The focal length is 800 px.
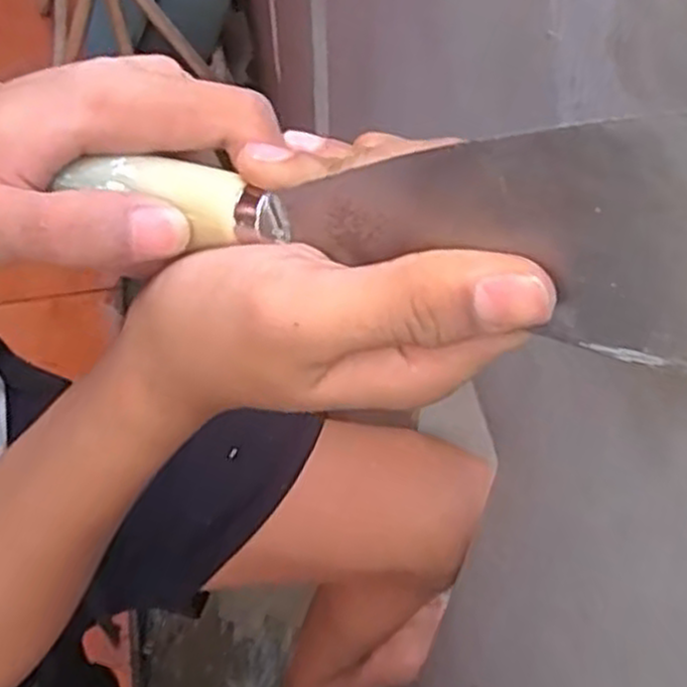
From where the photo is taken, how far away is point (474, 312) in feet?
0.600

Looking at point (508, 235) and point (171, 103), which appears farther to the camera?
point (171, 103)

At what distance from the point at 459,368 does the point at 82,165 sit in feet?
0.390

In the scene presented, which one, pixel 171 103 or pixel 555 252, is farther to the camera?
pixel 171 103

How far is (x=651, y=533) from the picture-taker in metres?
0.247

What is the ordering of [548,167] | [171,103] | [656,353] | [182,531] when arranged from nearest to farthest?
[548,167] < [656,353] < [171,103] < [182,531]

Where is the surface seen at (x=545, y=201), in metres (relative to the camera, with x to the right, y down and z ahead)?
(0.043, -0.030, 0.167)

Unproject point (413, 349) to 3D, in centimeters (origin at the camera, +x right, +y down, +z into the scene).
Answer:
(1.7, 0.1, 19.8)

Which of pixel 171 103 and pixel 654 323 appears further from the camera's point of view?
pixel 171 103

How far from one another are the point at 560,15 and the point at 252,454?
419mm

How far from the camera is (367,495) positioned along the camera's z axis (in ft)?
1.868

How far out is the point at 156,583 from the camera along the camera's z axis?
0.608 m

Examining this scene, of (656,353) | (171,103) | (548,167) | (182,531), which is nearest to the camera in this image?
(548,167)

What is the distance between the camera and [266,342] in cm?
19.4

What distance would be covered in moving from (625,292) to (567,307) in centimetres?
1.5

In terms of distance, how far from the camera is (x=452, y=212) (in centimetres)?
18.1

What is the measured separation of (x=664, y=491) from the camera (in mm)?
231

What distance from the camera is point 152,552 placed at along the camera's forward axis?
571 millimetres

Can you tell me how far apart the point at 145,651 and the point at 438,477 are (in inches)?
41.58

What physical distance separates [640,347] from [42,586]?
0.245m

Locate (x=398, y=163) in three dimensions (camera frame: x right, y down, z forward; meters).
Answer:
(0.012, -0.041, 0.179)

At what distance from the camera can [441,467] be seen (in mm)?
576

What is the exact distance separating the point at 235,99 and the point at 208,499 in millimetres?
407
